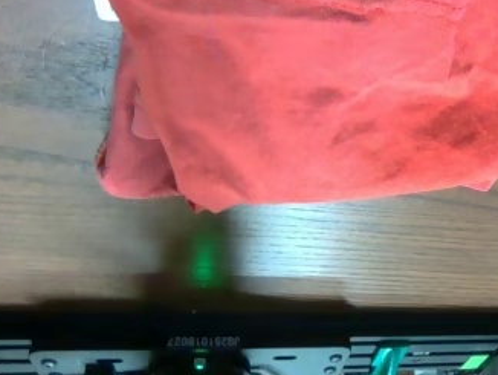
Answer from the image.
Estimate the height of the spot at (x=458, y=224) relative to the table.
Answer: around 0.0 centimetres
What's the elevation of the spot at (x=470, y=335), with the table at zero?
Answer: around 1.7 centimetres
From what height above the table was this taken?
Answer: around 17.2 centimetres
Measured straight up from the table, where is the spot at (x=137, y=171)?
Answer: around 1.5 centimetres
